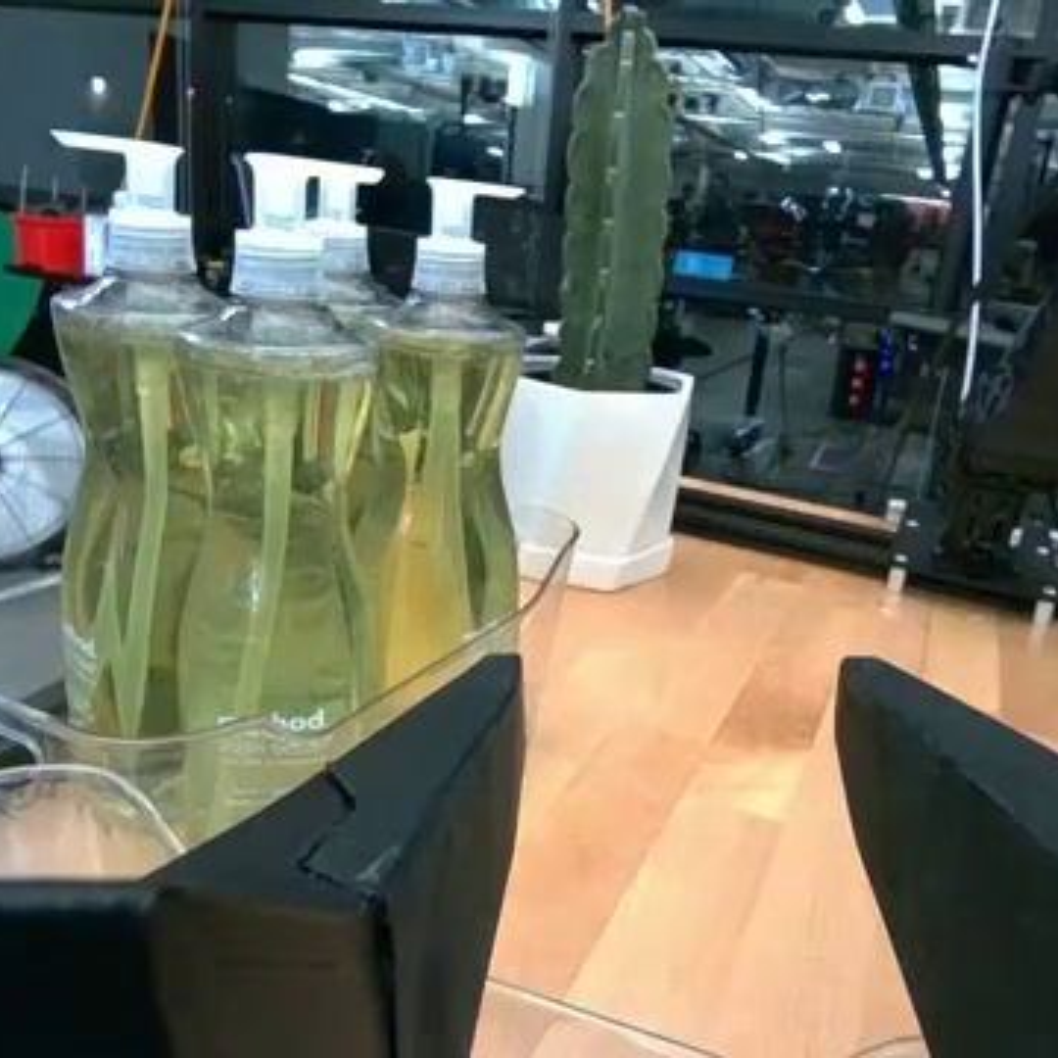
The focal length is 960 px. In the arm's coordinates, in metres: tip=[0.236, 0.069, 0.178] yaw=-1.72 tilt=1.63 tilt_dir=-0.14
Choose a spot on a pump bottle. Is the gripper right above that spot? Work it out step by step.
Pump bottle: at (136, 518)
Spot straight below the gripper: below the image
Gap right in the image: about -0.167 m
Gap up in the image: about 0.221 m
Image right, in the arm's axes = (cos(yaw), sin(yaw)) = (cos(-1.72), sin(-1.72)) = (-0.149, -0.989)
Image up, in the arm's axes = (-sin(yaw), cos(yaw)) = (0.989, -0.149)
Move = gap right * image right + gap up * image up = -0.167 * (-0.149, -0.989) + 0.221 * (0.989, -0.149) = (0.243, 0.132) m
Goal = tip + move = (0.236, 0.069) + (0.243, 0.132) = (0.479, 0.201) m
Distance to move = sqrt(0.243^2 + 0.132^2) = 0.277 m
Lined up (within 0.02 m)? 0.277 >= 0.02, so no
